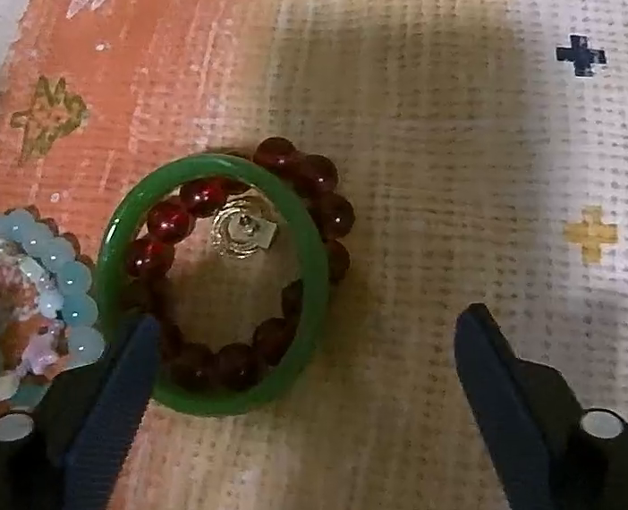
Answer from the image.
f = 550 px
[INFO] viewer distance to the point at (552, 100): 14.9 cm
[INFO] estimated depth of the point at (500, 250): 14.3 cm
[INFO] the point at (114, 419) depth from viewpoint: 8.9 cm
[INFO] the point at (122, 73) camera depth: 18.6 cm
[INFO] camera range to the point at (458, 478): 12.8 cm
